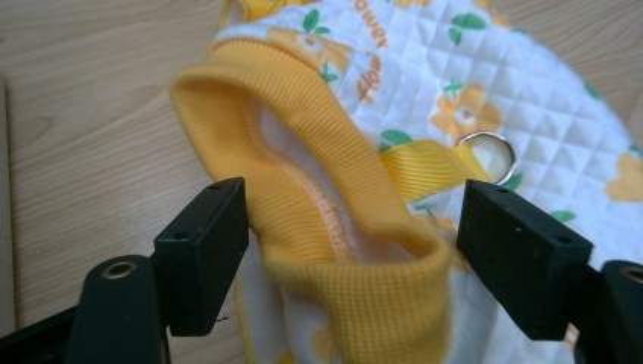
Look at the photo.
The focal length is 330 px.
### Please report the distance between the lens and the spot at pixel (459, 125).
The distance between the lens and the spot at pixel (459, 125) is 142 mm.

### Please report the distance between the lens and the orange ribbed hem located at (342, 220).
The distance between the lens and the orange ribbed hem located at (342, 220) is 93 mm.

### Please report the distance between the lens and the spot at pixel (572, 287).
The distance between the lens and the spot at pixel (572, 287) is 64 mm.

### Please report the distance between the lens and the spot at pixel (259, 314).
The distance between the lens and the spot at pixel (259, 314) is 113 mm.

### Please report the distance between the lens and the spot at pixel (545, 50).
The distance between the lens and the spot at pixel (545, 50) is 134 mm.

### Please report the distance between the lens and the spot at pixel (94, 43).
The distance between the lens and the spot at pixel (94, 43) is 172 mm.

